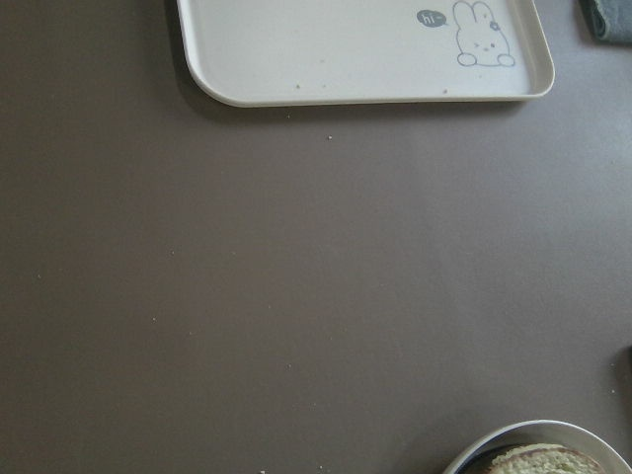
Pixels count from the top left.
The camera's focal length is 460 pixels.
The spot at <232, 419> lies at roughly 0.26 metres from the camera.
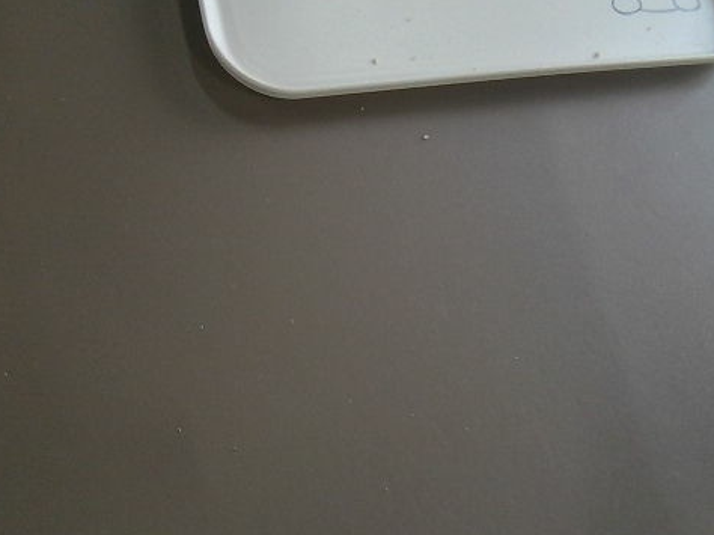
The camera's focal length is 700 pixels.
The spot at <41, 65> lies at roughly 0.29 metres from the camera.
